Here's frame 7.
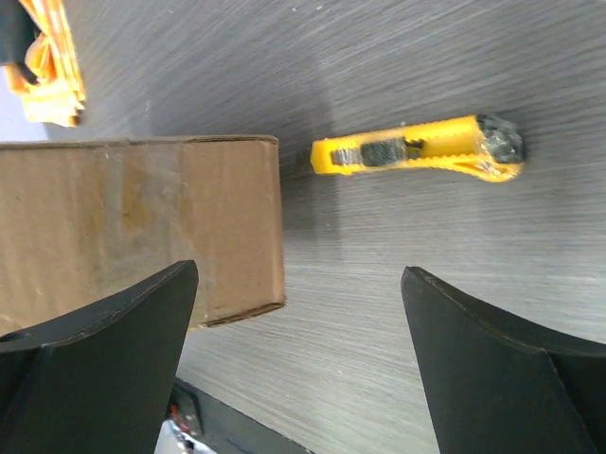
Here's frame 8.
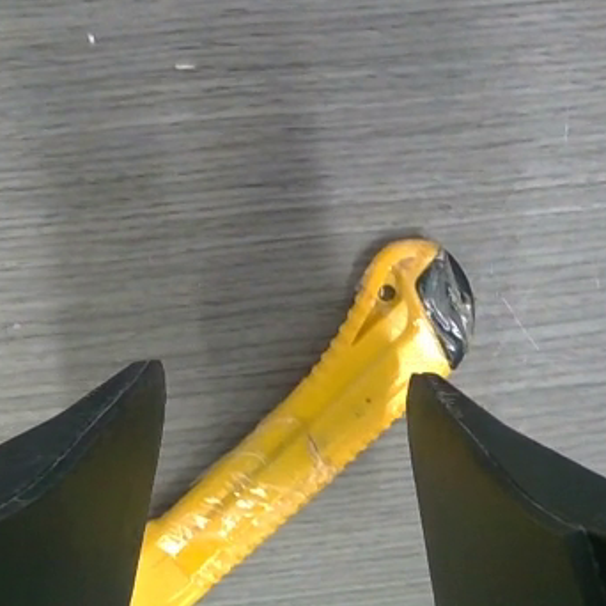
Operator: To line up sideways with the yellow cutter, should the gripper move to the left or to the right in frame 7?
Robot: right
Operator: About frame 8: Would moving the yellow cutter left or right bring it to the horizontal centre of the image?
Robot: left
